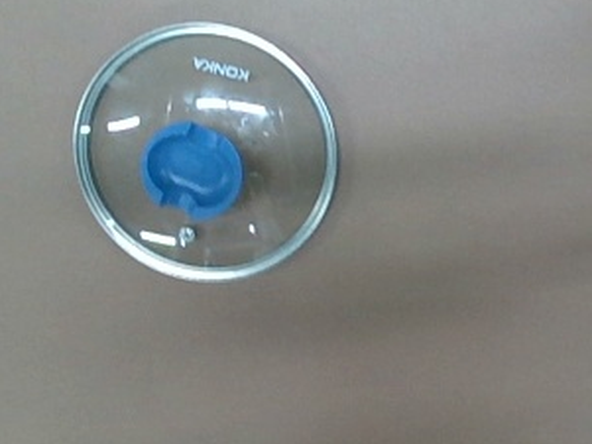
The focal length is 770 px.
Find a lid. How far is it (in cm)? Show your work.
Position in the image: (207, 154)
Edge pixels: (112, 58), (299, 246)
Span in pixels = sqrt((299 - 112)^2 + (246 - 58)^2) = 265 px
Physical span: about 17.1 cm
Depth = focal length * physical span / span in pixels = 770 * 17.1 / 265 = 49.7 cm
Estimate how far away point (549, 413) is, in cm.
55.4
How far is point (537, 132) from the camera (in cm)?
50.4
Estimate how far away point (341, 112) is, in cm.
49.9
